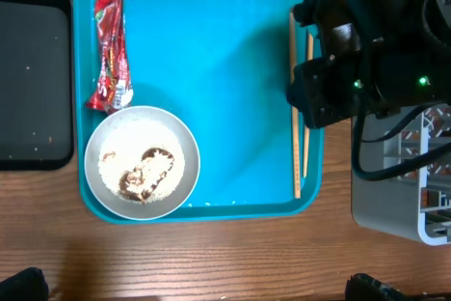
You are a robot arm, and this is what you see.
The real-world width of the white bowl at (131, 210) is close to 0.122m.
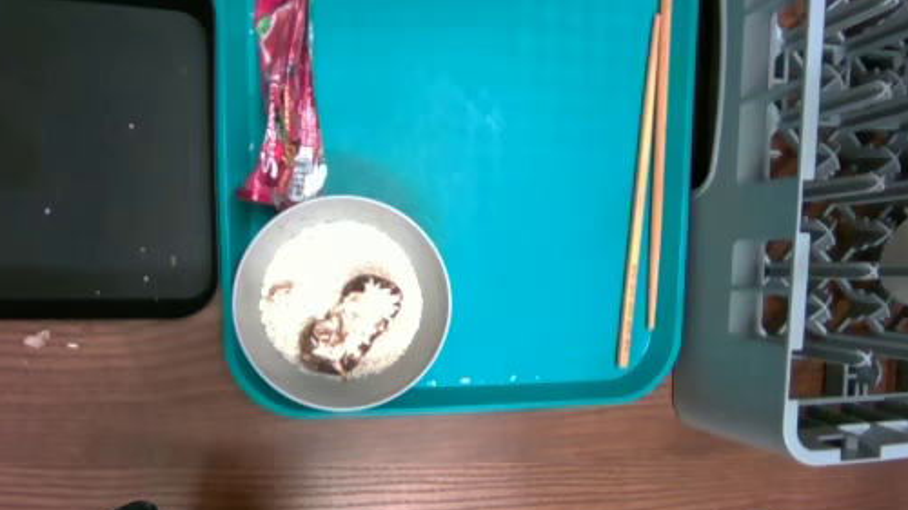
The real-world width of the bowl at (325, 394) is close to 0.124m.
